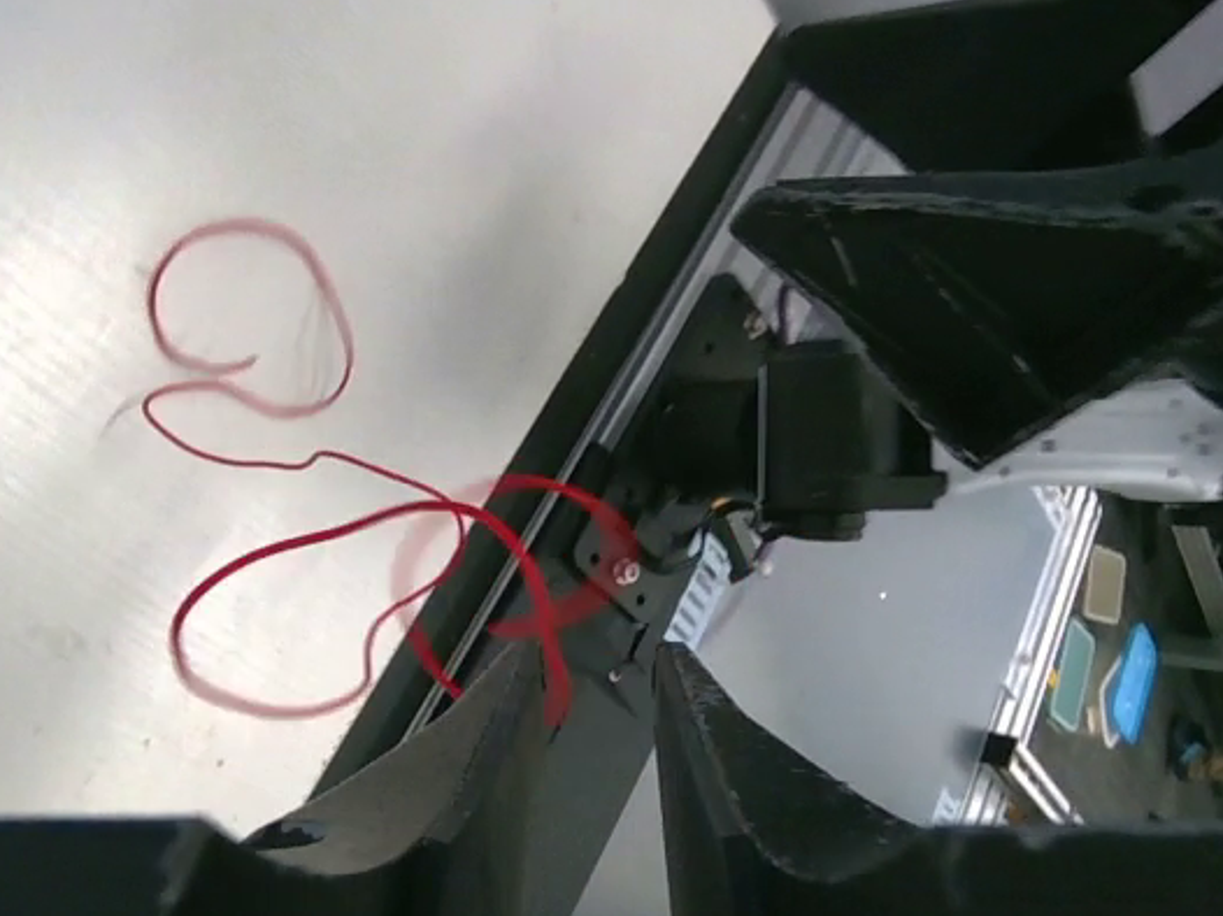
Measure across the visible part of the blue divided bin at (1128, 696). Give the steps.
True size ≈ 40.5 cm
Opposite edges: (1119, 736), (1146, 628)
Size in the image = sqrt((1146 - 1119)^2 + (736 - 628)^2) = 111 px
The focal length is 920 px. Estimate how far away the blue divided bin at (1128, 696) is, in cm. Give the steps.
Distance = focal length * true size / size in the image = 920 * 40.5 / 111 = 335.7 cm
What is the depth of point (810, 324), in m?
0.565
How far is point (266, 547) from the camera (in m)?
0.355
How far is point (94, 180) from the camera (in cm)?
30.7
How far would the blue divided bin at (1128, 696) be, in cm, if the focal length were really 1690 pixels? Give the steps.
Distance = focal length * true size / size in the image = 1690 * 40.5 / 111 = 616.6 cm
